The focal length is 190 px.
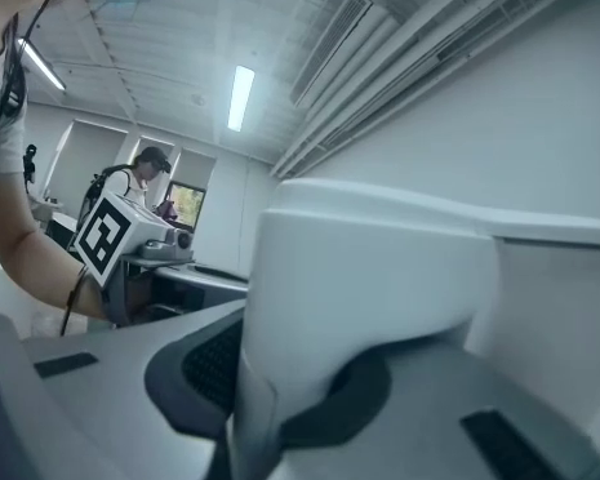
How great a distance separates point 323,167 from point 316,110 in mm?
980

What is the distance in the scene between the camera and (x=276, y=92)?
6.056 feet

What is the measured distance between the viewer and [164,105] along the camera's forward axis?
2166 millimetres

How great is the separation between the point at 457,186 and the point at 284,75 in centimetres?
189.1

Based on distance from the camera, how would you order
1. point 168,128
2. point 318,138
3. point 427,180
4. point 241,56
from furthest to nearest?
1. point 168,128
2. point 318,138
3. point 241,56
4. point 427,180

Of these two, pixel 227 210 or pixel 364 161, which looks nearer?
pixel 364 161

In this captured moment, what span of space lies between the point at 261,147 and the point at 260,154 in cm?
22.8

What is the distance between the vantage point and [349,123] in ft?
6.147

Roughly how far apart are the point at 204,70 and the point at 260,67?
0.709m

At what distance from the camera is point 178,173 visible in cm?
312.1

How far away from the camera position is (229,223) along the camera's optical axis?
3.415m

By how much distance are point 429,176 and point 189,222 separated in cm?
360.4

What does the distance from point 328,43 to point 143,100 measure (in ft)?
9.749

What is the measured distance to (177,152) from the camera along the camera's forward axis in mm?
3042

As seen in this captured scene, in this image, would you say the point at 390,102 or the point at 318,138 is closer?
the point at 390,102

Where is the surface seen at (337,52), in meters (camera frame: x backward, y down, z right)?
(-1.062, -1.401, 0.318)

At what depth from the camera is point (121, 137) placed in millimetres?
2570

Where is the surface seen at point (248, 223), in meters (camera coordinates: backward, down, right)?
(-3.513, -0.286, -0.954)

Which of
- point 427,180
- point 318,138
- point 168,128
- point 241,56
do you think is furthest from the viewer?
point 168,128

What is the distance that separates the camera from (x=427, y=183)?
44.99 inches

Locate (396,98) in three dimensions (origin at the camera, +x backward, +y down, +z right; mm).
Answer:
(-1352, -1203, 884)

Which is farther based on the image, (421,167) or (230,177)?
(230,177)

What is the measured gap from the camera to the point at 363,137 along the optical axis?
1.871m
